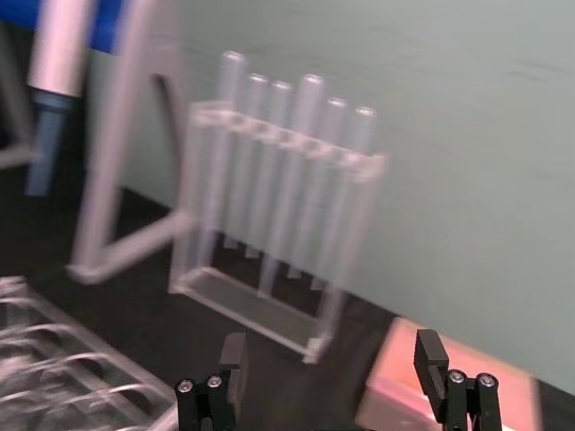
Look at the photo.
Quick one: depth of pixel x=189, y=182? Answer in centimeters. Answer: ~38.3 centimeters
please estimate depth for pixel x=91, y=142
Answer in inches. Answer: ~40.5 inches
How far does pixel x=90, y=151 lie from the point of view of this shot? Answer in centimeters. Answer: ~104.1 centimeters
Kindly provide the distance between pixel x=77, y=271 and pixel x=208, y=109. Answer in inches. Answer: ~8.3 inches
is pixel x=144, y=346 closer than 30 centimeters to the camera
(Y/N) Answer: N
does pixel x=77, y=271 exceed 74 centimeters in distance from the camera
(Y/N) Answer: N
